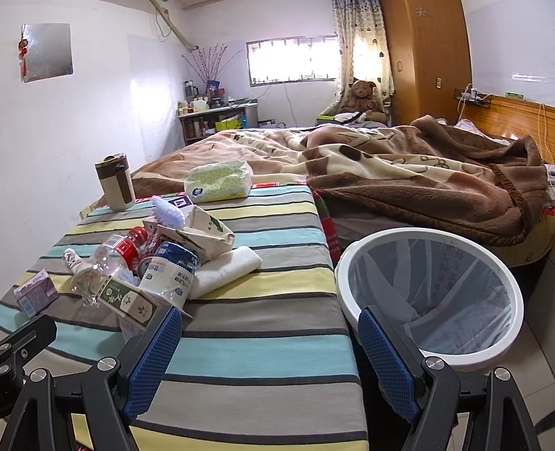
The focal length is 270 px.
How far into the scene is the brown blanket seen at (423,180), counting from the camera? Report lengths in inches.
It's roughly 28.1 inches from the lens.
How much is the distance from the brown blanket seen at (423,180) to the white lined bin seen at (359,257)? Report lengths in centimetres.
Around 54.1 centimetres, point to point.
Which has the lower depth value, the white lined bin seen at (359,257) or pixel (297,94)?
The white lined bin seen at (359,257) is in front.
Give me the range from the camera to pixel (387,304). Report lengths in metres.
Roughly 0.387 metres.
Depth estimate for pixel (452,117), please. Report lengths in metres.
Around 1.646 metres.
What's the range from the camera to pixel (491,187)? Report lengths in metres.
It's roughly 0.602 metres from the lens.
